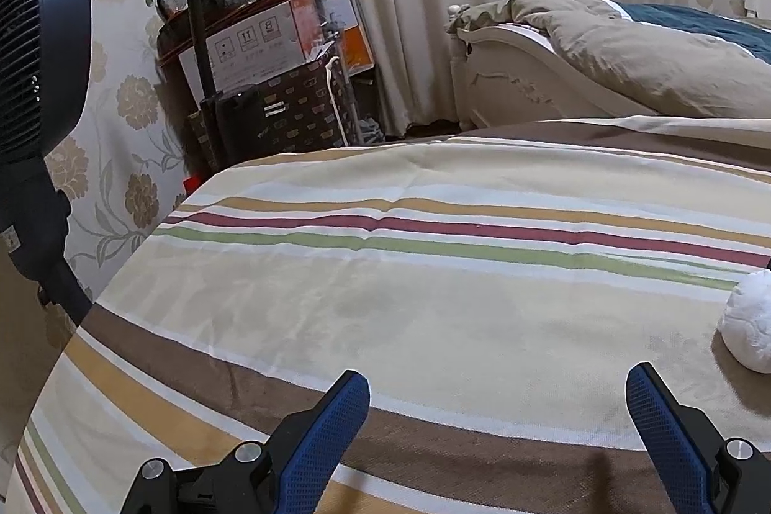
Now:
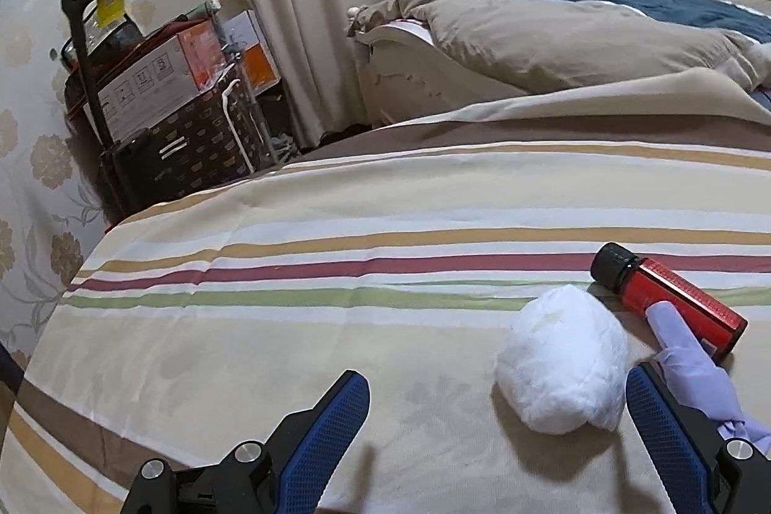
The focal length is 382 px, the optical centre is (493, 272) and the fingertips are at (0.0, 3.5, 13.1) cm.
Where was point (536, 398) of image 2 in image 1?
out of view
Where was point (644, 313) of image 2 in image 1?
out of view
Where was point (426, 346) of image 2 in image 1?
[655, 308]
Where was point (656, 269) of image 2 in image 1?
out of view
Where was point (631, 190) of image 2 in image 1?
out of view
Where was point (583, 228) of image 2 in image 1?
[749, 235]
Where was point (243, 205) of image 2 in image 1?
[413, 165]
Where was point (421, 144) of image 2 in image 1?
[593, 142]
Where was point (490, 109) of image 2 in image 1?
[650, 123]
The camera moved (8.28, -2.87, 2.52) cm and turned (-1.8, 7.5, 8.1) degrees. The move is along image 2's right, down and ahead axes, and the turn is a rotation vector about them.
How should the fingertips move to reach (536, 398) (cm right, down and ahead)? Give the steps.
In image 1: out of view, so can't triangulate
Depth ≈ 10.9 cm
Right of the camera = (x − centre x) × depth / focal length = (536 − 493) × 10.9 / 382 = 1.2 cm
Down from the camera = (y − centre y) × depth / focal length = (398 − 272) × 10.9 / 382 = 3.6 cm
From the fingertips = (right, down, depth) − fingertips = (1.2, 3.6, 10.9) − (0.0, 3.5, 13.1) = (1.2, 0.1, -2.2) cm
Between the fingers? yes
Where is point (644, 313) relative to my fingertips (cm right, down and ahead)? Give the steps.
In image 1: out of view, so can't triangulate
Depth ≈ 14.4 cm
Right of the camera ≈ 6.1 cm
Down from the camera ≈ 1.6 cm
From the fingertips = (right, down, depth) − fingertips = (6.1, 1.6, 14.4) − (0.0, 3.5, 13.1) = (6.1, -1.9, 1.3) cm
Between the fingers? no
